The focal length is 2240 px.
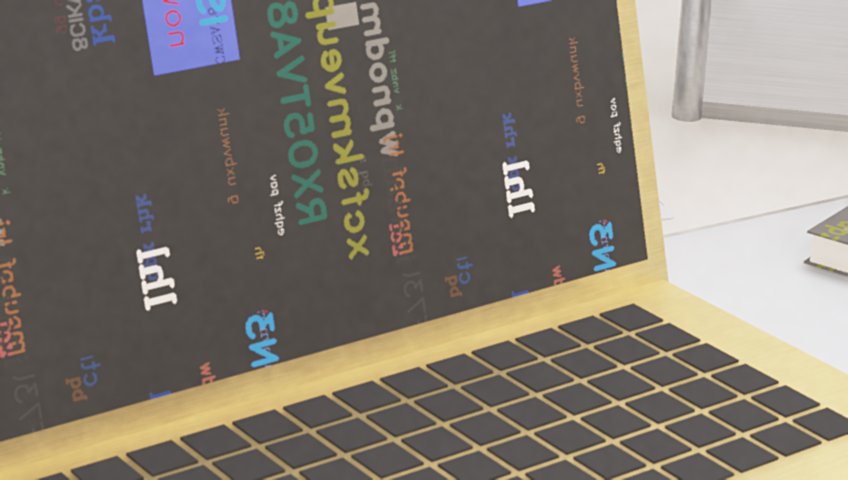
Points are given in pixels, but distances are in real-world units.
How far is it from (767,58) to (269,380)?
43.0cm

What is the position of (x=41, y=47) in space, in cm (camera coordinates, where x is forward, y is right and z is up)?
(67.0, -11.4, 5.8)

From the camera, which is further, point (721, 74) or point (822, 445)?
point (721, 74)

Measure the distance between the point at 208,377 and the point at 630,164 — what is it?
187 millimetres

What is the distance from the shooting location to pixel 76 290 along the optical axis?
2.237 ft

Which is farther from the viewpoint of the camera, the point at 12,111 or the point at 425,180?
the point at 425,180

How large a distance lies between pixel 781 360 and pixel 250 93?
203 mm

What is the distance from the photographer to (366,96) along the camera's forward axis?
739 mm

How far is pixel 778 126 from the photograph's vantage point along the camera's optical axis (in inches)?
39.72

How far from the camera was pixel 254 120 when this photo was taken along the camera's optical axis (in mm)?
715

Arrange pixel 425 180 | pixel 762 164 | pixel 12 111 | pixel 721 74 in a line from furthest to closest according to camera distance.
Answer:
pixel 721 74 → pixel 762 164 → pixel 425 180 → pixel 12 111

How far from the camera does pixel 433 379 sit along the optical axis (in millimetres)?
737

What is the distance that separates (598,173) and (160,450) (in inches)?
7.98

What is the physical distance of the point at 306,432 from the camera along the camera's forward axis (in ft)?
2.301

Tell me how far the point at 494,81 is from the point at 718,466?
162 millimetres

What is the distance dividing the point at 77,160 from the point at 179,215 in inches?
1.55

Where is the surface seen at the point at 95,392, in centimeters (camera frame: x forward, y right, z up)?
(68.8, -10.1, -4.7)

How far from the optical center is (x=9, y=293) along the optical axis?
2.195 ft

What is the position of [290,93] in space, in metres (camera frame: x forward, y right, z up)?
(0.722, -0.043, 0.047)

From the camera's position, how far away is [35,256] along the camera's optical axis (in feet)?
2.209

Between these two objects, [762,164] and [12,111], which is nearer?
[12,111]

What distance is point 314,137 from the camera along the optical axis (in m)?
0.729

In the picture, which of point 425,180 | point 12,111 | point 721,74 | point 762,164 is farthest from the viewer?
point 721,74
